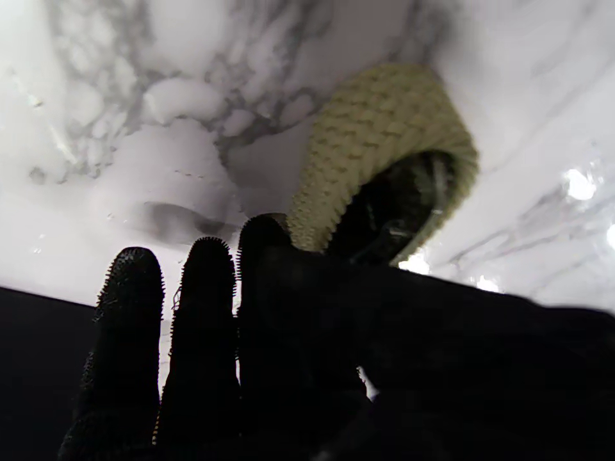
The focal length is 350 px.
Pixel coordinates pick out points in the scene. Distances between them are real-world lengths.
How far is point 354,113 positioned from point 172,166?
0.204 feet

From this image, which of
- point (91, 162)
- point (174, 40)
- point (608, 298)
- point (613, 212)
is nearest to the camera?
point (174, 40)

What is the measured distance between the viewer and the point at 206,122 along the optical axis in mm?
103

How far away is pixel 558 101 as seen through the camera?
12.1cm

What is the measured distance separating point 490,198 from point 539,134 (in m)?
0.04

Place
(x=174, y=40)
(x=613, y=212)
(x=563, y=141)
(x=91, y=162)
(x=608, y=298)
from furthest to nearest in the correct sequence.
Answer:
1. (x=608, y=298)
2. (x=613, y=212)
3. (x=563, y=141)
4. (x=91, y=162)
5. (x=174, y=40)

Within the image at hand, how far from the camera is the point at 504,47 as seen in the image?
0.330 ft

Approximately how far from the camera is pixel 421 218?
100 millimetres

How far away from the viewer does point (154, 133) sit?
10.3 cm

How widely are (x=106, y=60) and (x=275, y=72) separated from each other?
0.04 m

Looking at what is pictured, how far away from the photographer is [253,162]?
4.70 inches

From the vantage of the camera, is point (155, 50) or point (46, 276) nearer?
point (155, 50)

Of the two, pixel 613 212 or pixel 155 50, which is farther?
pixel 613 212

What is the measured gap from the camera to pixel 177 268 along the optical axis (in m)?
0.17

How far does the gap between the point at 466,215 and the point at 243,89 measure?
0.400ft

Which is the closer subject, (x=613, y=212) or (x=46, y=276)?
(x=46, y=276)

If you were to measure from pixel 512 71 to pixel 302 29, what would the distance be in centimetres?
6.4

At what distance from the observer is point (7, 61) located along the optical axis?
0.253ft

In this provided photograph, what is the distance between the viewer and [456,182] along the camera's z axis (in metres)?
0.09

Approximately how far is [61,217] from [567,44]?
0.568 ft

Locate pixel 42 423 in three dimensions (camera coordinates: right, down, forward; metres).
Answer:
(-0.124, 0.090, 0.149)

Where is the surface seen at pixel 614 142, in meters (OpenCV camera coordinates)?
(0.115, -0.033, 0.143)

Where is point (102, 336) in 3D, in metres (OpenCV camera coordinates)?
(-0.055, 0.029, 0.089)
